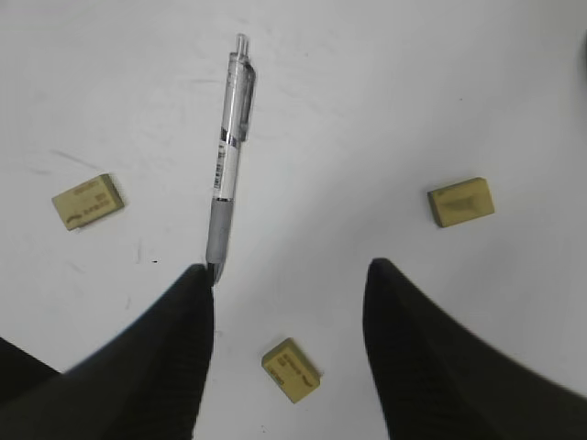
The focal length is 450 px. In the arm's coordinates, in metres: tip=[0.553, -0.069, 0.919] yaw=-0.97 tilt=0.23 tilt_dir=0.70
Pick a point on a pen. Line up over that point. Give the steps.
Pen: pixel (227, 156)
Going straight down, the gripper lands at: (291, 196)
Offset right in the picture ≈ -0.037 m
Offset up in the picture ≈ 0.024 m
Picture right, in the arm's axes = (cos(yaw), sin(yaw)) = (cos(-0.97), sin(-0.97)) = (0.565, -0.825)
Picture up, in the arm's axes = (-sin(yaw), cos(yaw)) = (0.825, 0.565)
Move = offset right × picture right + offset up × picture up = -0.037 × (0.565, -0.825) + 0.024 × (0.825, 0.565) = (-0.001, 0.044) m
Goal = tip + move = (0.553, -0.069) + (-0.001, 0.044) = (0.552, -0.025) m
Distance to move = √((-0.001)² + 0.044²) = 0.044 m
Lined up already (within 0.02 m)? 0.044 ≥ 0.02, so no
